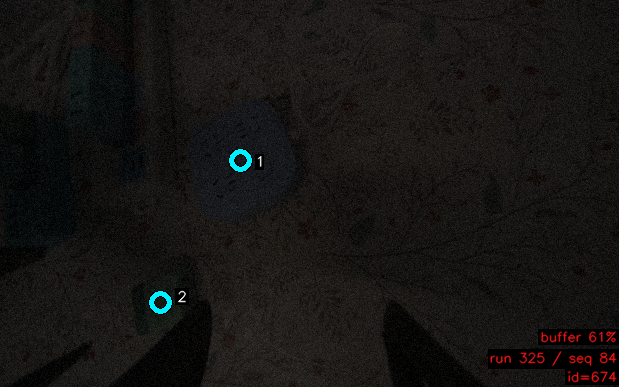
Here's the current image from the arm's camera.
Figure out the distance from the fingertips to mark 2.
6.2 inches.
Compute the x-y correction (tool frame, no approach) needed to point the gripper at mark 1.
Left: 2.0 inches / up: 0.7 inches.
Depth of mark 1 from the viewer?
7.9 inches.
